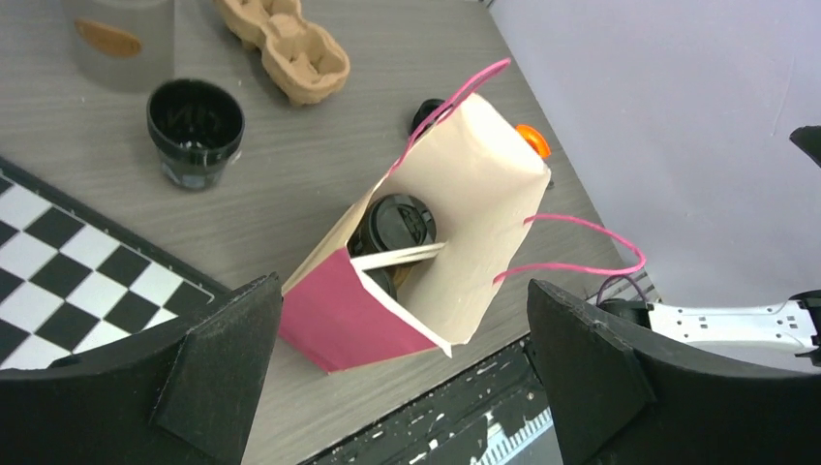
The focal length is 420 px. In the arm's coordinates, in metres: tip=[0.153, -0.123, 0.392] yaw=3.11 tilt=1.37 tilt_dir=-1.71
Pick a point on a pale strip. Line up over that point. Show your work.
Pale strip: at (397, 256)
Where the gripper would land: (245, 394)
Gap right in the image ≈ 0.096 m
Gap up in the image ≈ 0.112 m
Image right, in the arm's axes = (cos(yaw), sin(yaw)) = (cos(3.11), sin(3.11)) = (-1.000, 0.032)
Image up, in the arm's axes = (-sin(yaw), cos(yaw)) = (-0.032, -1.000)
Move = gap right · image right + gap up · image up = 0.096 · (-1.000, 0.032) + 0.112 · (-0.032, -1.000) = (-0.100, -0.109) m
Target = tip + move = (0.153, -0.123) + (-0.100, -0.109) = (0.053, -0.232) m
Length of the move = √((-0.100)² + (-0.109)²) = 0.148 m
Lined up before the move (within 0.02 m)? 0.148 ≥ 0.02, so no
